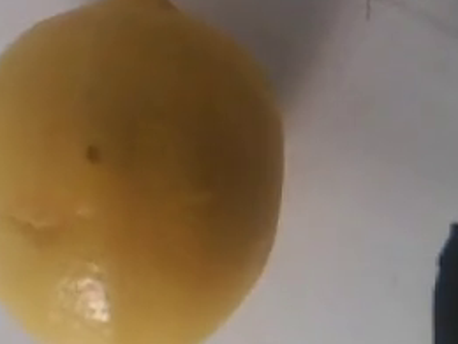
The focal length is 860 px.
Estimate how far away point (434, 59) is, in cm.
17.4
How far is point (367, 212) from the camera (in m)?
0.177
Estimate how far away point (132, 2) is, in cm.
15.2
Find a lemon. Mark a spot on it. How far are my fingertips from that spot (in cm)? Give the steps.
Where the fingertips would meet: pixel (120, 292), depth ~ 12.0 cm
Lemon: pixel (125, 175), depth ~ 13.4 cm
Forward = object depth - fingertip depth = 13.4 - 12.0 = 1.4 cm
Right of the fingertips ~ 0.1 cm
Down from the fingertips ~ -1.4 cm
Distance = sqrt(forward**2 + right**2 + down**2) = sqrt(1.4**2 + 0.1**2 + (-1.4)**2) = 2.0 cm
